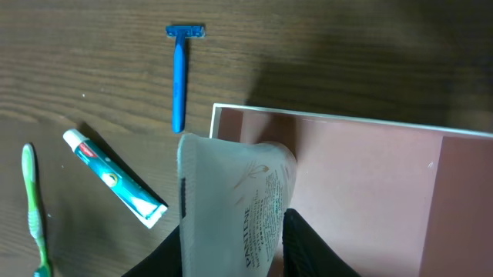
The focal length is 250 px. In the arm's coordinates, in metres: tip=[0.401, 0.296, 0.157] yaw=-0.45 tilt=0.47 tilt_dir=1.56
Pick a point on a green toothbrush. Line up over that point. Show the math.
Green toothbrush: pixel (33, 216)
Where the gripper would land: (279, 170)
Error right in the image ≈ -0.304 m
Error up in the image ≈ -0.068 m
Image right, in the arm's axes = (cos(yaw), sin(yaw)) = (cos(-0.45), sin(-0.45)) = (0.900, -0.435)
Image up, in the arm's axes = (-sin(yaw), cos(yaw)) = (0.435, 0.900)
Move = error right × image right + error up × image up = -0.304 × (0.900, -0.435) + (-0.068) × (0.435, 0.900) = (-0.303, 0.071) m
New position = tip + move = (0.401, 0.296) + (-0.303, 0.071) = (0.098, 0.367) m
Length of the move = √((-0.303)² + 0.071²) = 0.311 m
Lined up before the move (within 0.02 m)? 0.311 ≥ 0.02, so no
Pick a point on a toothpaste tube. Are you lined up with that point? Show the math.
Toothpaste tube: pixel (148, 208)
Where the gripper would land: (279, 170)
Error right in the image ≈ -0.144 m
Error up in the image ≈ -0.047 m
Image right, in the arm's axes = (cos(yaw), sin(yaw)) = (cos(-0.45), sin(-0.45)) = (0.900, -0.435)
Image up, in the arm's axes = (-sin(yaw), cos(yaw)) = (0.435, 0.900)
Move = error right × image right + error up × image up = -0.144 × (0.900, -0.435) + (-0.047) × (0.435, 0.900) = (-0.150, 0.020) m
New position = tip + move = (0.401, 0.296) + (-0.150, 0.020) = (0.251, 0.316) m
Length of the move = √((-0.150)² + 0.020²) = 0.151 m
Lined up (within 0.02 m)? 0.151 ≥ 0.02, so no
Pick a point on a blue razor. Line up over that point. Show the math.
Blue razor: pixel (182, 31)
Where the gripper would land: (279, 170)
Error right in the image ≈ -0.100 m
Error up in the image ≈ 0.143 m
Image right, in the arm's axes = (cos(yaw), sin(yaw)) = (cos(-0.45), sin(-0.45)) = (0.900, -0.435)
Image up, in the arm's axes = (-sin(yaw), cos(yaw)) = (0.435, 0.900)
Move = error right × image right + error up × image up = -0.100 × (0.900, -0.435) + 0.143 × (0.435, 0.900) = (-0.028, 0.172) m
New position = tip + move = (0.401, 0.296) + (-0.028, 0.172) = (0.373, 0.468) m
Length of the move = √((-0.028)² + 0.172²) = 0.174 m
Lined up before the move (within 0.02 m)? 0.174 ≥ 0.02, so no
